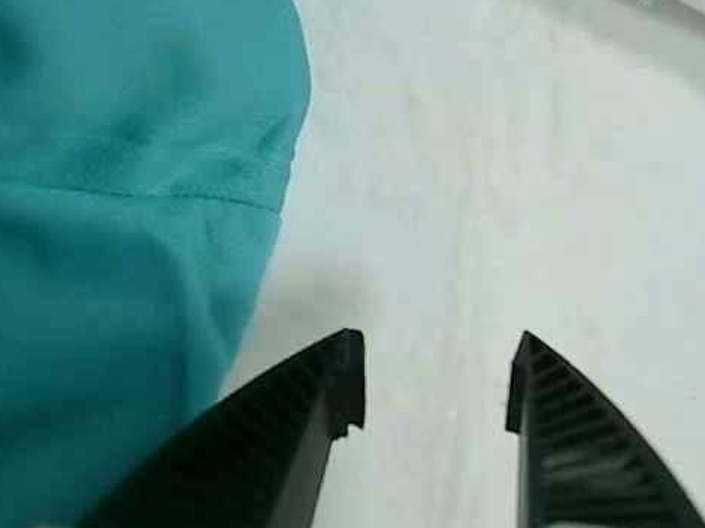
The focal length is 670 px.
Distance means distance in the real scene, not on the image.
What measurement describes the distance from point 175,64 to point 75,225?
0.134ft

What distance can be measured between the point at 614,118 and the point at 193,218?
121 mm

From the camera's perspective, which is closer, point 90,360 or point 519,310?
point 90,360

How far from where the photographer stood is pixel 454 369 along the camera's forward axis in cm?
16.7

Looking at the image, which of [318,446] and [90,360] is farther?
[90,360]

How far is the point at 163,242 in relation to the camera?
0.15 metres

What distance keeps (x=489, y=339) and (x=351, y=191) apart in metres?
0.05

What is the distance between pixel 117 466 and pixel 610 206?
14.1 centimetres

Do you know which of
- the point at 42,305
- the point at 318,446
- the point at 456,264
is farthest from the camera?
the point at 456,264

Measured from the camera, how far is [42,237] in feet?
0.48

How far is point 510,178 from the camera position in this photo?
0.18 meters

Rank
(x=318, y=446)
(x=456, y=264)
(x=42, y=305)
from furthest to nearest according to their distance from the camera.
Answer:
(x=456, y=264) → (x=42, y=305) → (x=318, y=446)

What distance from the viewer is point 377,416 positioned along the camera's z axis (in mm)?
160

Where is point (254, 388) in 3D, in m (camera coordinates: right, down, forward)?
(-0.016, 0.021, 0.114)

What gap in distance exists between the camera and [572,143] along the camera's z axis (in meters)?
0.19

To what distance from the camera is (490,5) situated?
0.19 meters

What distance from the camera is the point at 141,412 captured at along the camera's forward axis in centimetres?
14.8

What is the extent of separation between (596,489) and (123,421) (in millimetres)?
100

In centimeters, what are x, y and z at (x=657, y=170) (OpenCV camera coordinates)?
(8.9, -2.7, 19.1)

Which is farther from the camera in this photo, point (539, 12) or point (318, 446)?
point (539, 12)

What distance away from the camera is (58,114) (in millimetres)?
146

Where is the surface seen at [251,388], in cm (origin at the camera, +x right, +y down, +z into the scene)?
(-1.7, 2.1, 11.4)

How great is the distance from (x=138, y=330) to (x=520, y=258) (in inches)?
3.77
